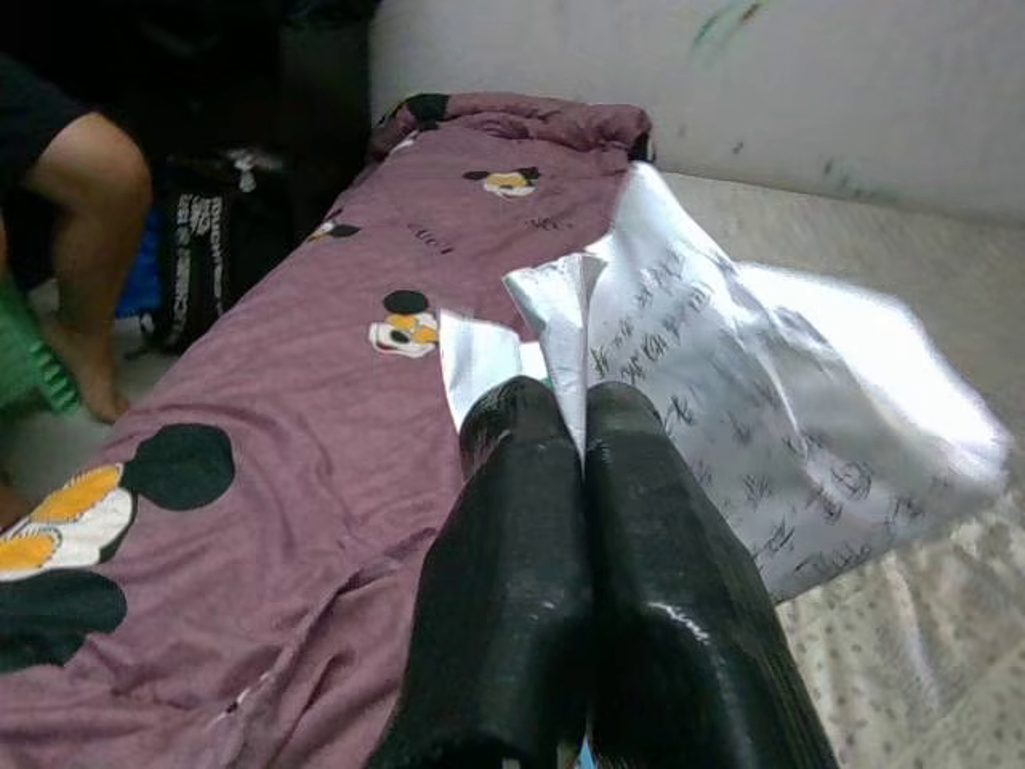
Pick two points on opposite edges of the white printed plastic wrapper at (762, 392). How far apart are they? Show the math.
Actual size ~ 6.5 cm
Endpoints: (585, 253), (934, 526)
Apparent size = sqrt((934 - 585)**2 + (526 - 253)**2) = 443 px
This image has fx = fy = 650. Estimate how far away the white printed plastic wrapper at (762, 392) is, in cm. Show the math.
Depth = focal length * actual size / apparent size = 650 * 6.5 / 443 = 9.5 cm
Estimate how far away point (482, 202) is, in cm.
105.0
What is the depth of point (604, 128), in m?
1.242
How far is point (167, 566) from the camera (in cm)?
47.6
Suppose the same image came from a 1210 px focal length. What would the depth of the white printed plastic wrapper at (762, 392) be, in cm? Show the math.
Depth = focal length * actual size / apparent size = 1210 * 6.5 / 443 = 17.8 cm
